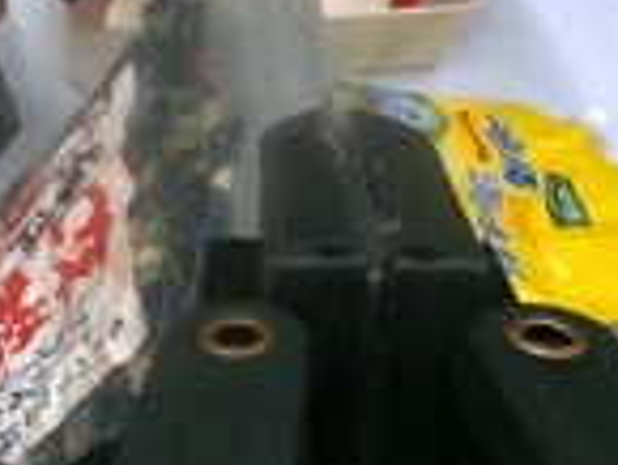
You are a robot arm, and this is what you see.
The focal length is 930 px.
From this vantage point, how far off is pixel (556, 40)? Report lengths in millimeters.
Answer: It's about 567 millimeters away.
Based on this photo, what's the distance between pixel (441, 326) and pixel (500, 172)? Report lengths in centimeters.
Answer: 37.9 centimeters
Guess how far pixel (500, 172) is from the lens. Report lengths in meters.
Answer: 0.450 meters.
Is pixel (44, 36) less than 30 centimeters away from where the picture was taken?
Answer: nope
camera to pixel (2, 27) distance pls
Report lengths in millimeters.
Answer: About 451 millimeters.
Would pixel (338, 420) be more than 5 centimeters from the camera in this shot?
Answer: yep
